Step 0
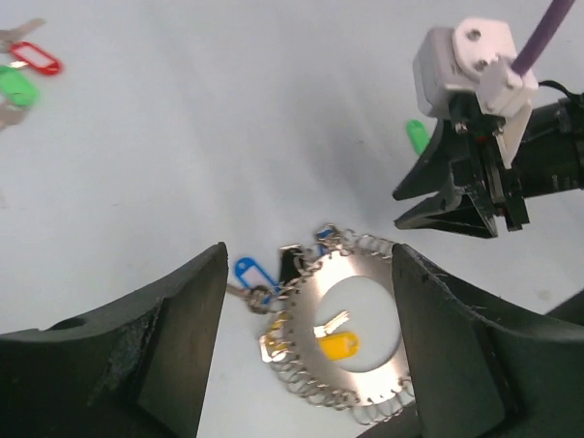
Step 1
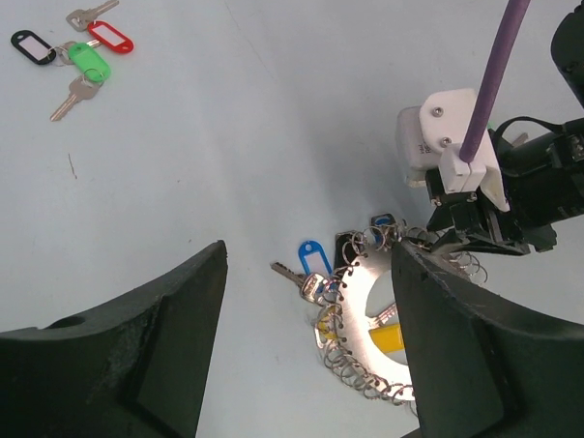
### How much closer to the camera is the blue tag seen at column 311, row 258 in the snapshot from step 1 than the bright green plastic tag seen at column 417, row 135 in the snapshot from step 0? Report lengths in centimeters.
8.4 cm.

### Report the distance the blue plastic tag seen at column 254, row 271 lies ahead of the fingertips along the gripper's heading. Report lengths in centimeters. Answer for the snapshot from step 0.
~9.3 cm.

